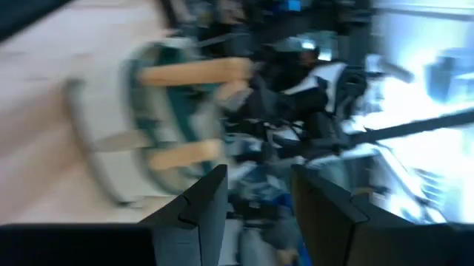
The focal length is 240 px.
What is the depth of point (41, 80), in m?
0.247
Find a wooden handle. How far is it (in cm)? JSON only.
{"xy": [183, 74], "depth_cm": 21.3}
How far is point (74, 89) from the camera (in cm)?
28.7
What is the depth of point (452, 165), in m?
2.823
